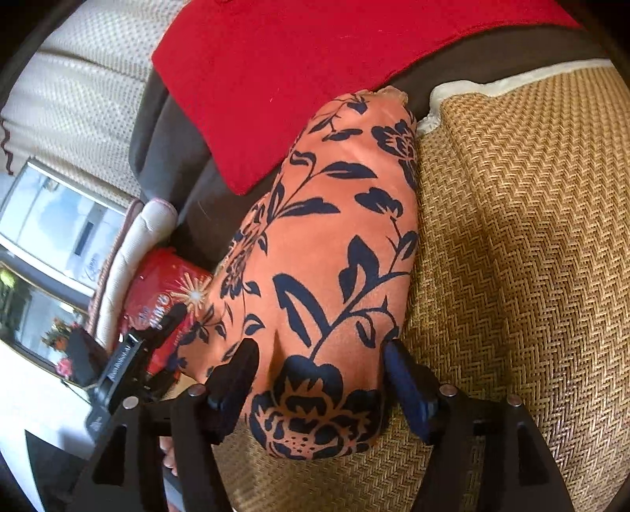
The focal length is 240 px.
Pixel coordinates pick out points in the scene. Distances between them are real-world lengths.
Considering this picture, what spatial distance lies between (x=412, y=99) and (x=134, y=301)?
0.640 meters

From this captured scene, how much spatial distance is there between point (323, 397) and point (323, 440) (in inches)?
1.06

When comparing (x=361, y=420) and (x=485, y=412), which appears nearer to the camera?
(x=485, y=412)

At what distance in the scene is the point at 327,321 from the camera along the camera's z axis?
0.112m

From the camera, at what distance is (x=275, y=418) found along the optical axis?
107mm

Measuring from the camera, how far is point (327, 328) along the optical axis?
0.364 feet

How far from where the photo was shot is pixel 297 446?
0.337 feet

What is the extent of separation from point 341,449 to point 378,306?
0.269 feet

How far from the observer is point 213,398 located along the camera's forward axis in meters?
0.068

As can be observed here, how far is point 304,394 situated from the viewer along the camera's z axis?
0.350 ft

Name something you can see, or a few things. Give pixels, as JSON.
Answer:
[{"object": "garment", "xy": [335, 244]}]

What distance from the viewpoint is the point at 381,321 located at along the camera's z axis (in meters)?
0.115

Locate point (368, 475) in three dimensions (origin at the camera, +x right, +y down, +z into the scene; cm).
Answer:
(3.1, 12.5, 10.5)

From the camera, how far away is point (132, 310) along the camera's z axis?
1.438 feet

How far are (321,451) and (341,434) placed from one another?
0.016 metres

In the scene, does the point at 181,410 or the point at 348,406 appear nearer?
the point at 181,410

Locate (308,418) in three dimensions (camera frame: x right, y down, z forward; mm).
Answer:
(-4, 75, 105)
